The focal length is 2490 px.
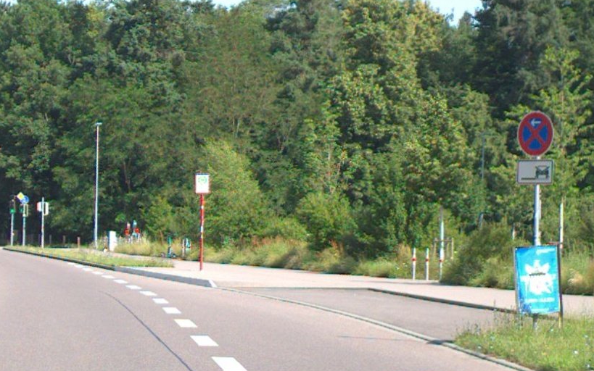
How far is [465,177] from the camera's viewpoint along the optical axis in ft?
260

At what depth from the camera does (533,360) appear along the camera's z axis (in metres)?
28.9

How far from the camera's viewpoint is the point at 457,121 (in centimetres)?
7994

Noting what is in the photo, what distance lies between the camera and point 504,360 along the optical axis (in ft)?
96.8

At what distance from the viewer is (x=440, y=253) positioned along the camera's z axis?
75764 mm

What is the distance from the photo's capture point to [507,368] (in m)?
27.8
